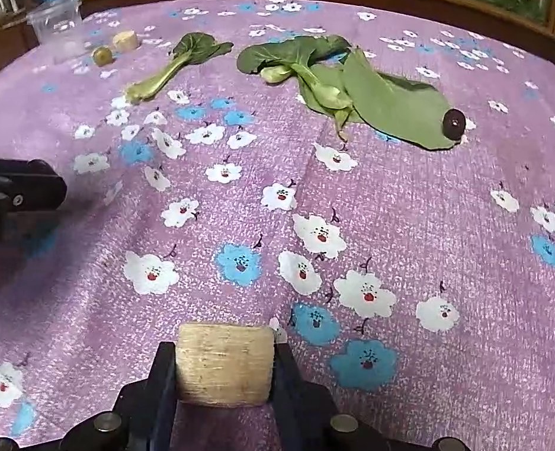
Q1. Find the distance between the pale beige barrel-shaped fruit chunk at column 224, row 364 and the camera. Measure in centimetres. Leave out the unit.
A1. 10.3

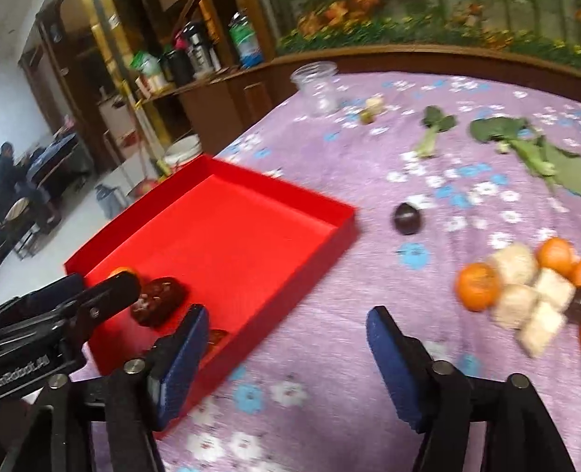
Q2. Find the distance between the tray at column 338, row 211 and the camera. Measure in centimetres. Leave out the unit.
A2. 24.3

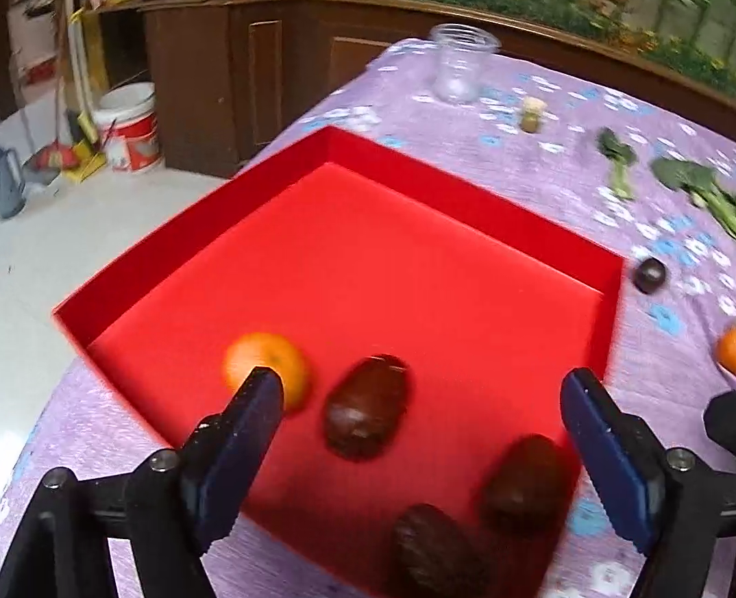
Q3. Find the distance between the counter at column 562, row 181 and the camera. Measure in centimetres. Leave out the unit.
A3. 35.3

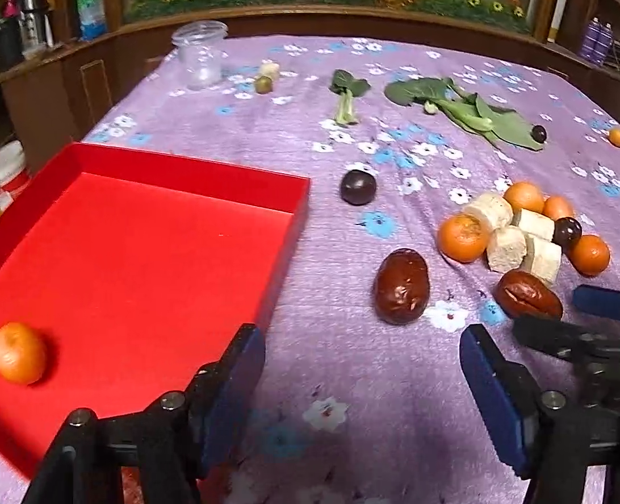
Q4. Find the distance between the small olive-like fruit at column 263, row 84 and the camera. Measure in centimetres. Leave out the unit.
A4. 40.8

